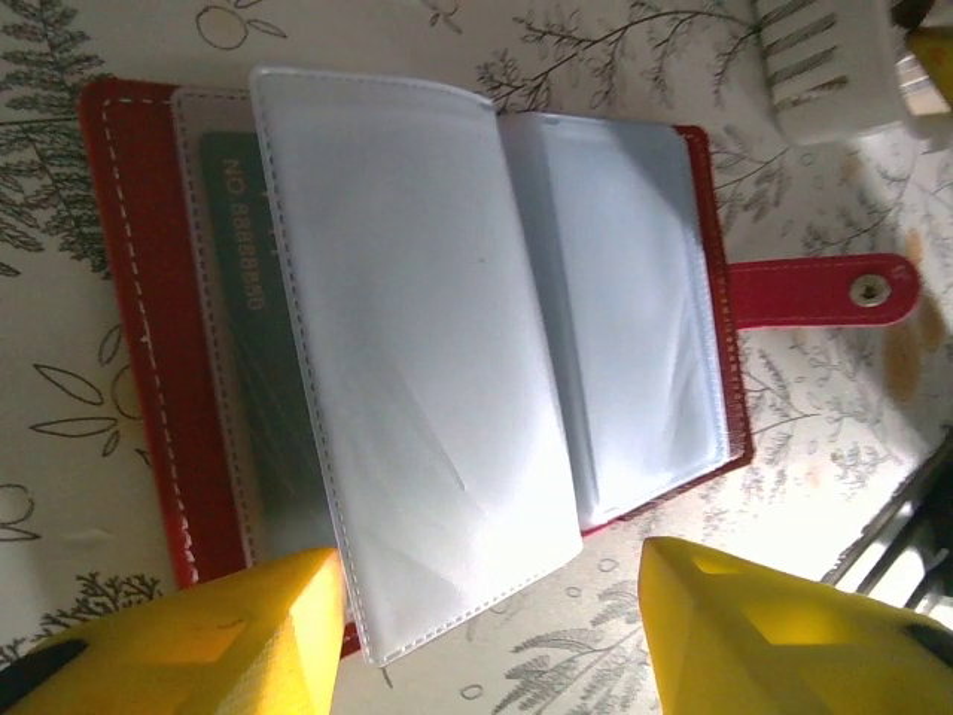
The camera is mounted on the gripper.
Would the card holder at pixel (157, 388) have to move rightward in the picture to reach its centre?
Yes.
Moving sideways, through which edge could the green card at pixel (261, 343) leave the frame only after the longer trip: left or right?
Right.
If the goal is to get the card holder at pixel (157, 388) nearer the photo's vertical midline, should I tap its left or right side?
Left.
